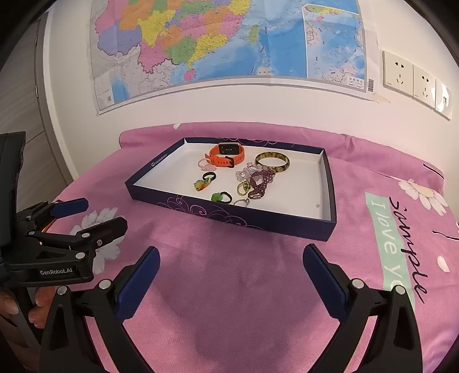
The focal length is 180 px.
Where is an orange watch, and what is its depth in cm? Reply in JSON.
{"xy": [233, 149], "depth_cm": 33.4}
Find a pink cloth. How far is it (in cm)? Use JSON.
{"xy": [231, 299], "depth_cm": 13.6}
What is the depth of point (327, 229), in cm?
15.9
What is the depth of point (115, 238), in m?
0.128
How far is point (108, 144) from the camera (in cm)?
63.3
